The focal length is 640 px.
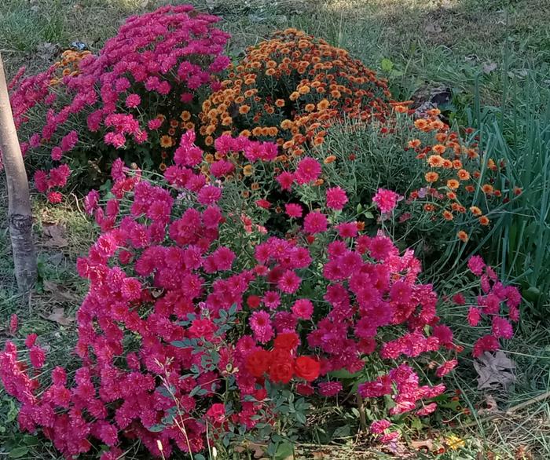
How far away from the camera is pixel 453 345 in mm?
2100

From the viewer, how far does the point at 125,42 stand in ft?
11.7

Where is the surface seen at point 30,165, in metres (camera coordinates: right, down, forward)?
(-1.47, -0.39, 3.85)

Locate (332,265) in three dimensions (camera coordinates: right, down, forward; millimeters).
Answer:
(170, 106, 1898)

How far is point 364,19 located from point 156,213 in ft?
14.1

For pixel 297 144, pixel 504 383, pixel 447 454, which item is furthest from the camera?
pixel 297 144

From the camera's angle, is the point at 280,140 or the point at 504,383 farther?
the point at 280,140

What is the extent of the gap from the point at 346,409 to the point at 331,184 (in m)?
1.04

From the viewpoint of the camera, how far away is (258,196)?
8.45 feet

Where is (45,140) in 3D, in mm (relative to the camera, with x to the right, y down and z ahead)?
(-1298, -508, 3631)

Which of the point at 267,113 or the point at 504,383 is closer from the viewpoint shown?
the point at 504,383

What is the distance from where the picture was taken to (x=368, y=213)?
2.51 m

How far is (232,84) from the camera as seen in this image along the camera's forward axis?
11.3 feet

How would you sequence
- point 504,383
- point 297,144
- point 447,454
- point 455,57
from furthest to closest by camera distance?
point 455,57
point 297,144
point 504,383
point 447,454

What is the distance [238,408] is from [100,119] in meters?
1.88

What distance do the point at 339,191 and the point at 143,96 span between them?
1.80 metres

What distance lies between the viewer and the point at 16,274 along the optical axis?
2.90 metres

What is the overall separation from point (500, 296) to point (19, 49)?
181 inches

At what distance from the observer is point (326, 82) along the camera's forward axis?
11.2 ft

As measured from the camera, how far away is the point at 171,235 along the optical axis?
202 centimetres

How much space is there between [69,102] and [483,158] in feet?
7.89

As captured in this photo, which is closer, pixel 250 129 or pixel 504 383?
pixel 504 383

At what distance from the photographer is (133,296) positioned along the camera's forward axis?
6.31 ft
